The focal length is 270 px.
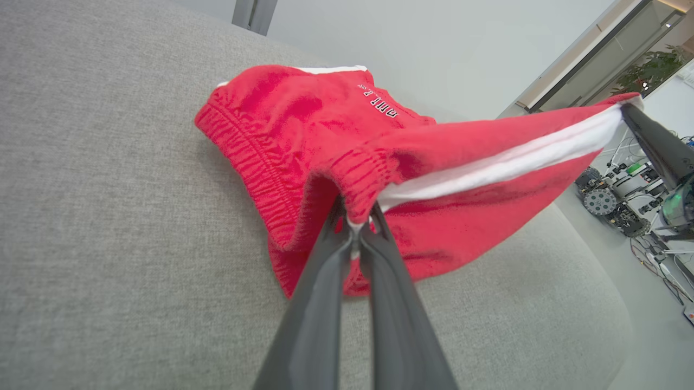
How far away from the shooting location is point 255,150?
149 millimetres

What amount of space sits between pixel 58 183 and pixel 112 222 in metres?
0.031

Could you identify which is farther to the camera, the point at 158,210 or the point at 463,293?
the point at 463,293

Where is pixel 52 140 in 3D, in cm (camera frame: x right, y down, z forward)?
(-14.7, -2.3, 12.4)

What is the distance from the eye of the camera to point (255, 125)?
157mm

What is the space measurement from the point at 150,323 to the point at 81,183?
74mm

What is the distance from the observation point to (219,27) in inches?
11.03

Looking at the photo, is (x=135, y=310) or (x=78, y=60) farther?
(x=78, y=60)

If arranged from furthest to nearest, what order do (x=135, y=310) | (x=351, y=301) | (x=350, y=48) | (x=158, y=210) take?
(x=350, y=48)
(x=351, y=301)
(x=158, y=210)
(x=135, y=310)

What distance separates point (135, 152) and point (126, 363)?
0.338 feet

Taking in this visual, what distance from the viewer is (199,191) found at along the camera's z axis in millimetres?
147

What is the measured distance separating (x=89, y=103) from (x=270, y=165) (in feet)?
0.366

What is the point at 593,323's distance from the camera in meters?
0.298

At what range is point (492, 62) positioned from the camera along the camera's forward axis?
0.856 meters

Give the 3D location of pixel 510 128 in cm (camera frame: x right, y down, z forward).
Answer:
(9.9, -3.5, 15.8)

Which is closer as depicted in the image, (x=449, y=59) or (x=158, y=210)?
(x=158, y=210)

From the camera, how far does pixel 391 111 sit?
0.931 feet

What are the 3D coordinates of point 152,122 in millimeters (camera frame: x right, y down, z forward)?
(-119, -39, 158)

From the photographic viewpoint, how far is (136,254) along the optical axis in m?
0.115

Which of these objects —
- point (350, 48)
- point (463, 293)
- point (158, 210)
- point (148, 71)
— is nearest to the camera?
point (158, 210)

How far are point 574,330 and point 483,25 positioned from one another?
0.785 metres

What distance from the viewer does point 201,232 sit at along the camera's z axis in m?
0.135

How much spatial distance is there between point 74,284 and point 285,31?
0.645 m
